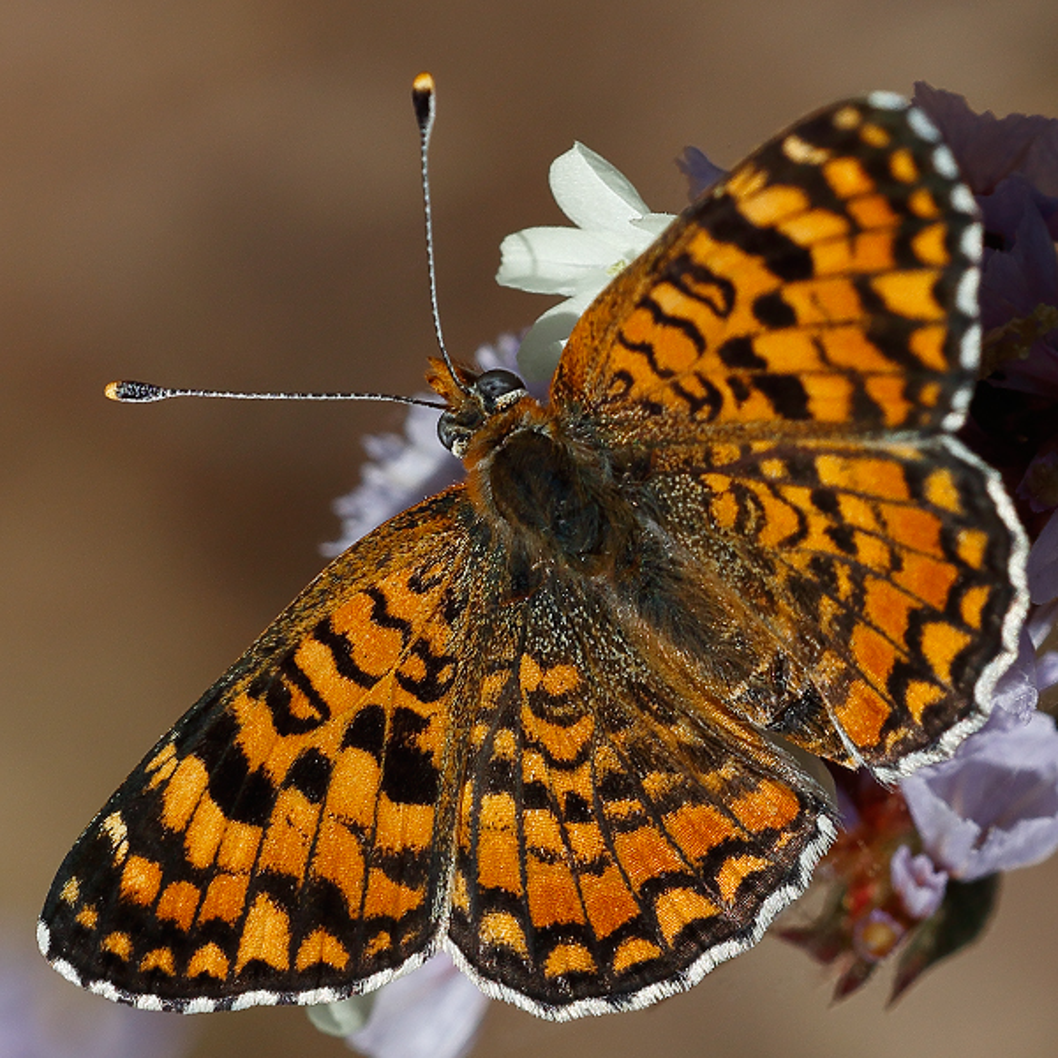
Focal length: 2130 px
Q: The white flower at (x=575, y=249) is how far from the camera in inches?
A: 2.8 inches.
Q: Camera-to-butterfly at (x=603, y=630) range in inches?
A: 2.6 inches.
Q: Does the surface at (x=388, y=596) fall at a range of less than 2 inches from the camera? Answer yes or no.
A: No.
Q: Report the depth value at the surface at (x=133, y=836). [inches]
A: 2.4 inches.
